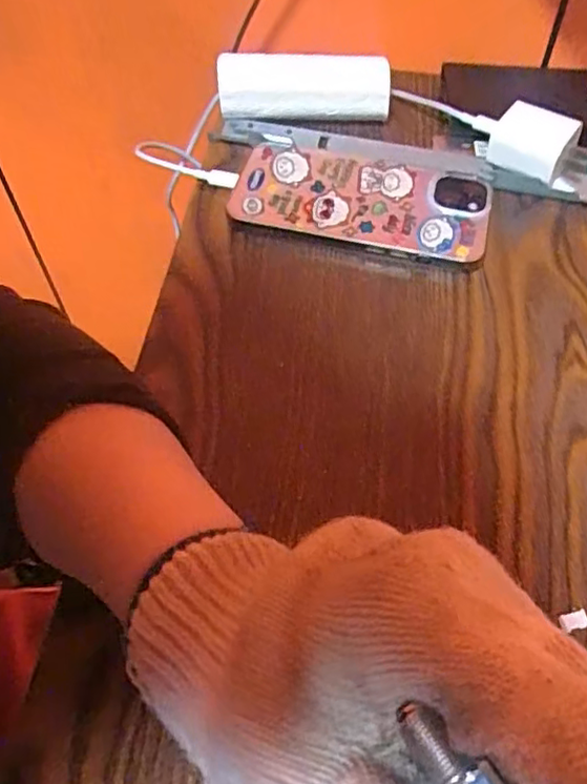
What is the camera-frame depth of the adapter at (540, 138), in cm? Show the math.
Opposite edges: (493, 126), (570, 155)
True size across the line of sight ≈ 4.9 cm
Apparent size = sqrt((570 - 493)^2 + (155 - 126)^2) = 82 px
Focal length ≈ 660 px
Depth = focal length * true size / apparent size = 660 * 4.9 / 82 = 39.4 cm
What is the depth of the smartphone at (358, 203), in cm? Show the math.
Opposite edges: (238, 178), (489, 225)
True size across the line of sight ≈ 14.2 cm
Apparent size = sqrt((489 - 238)^2 + (225 - 178)^2) = 255 px
Depth = focal length * true size / apparent size = 660 * 14.2 / 255 = 36.8 cm
